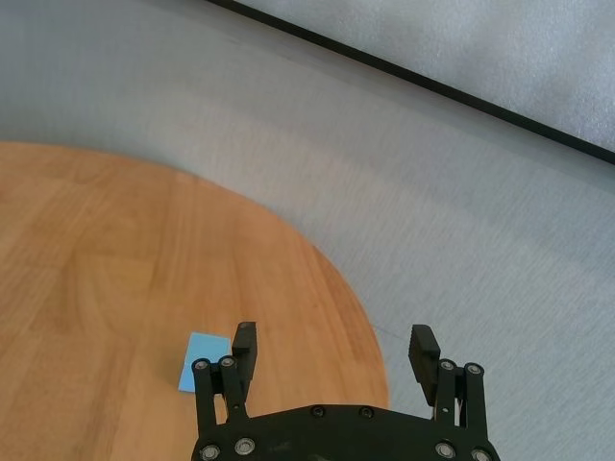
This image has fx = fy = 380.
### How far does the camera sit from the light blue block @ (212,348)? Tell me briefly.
The depth is 282 mm.

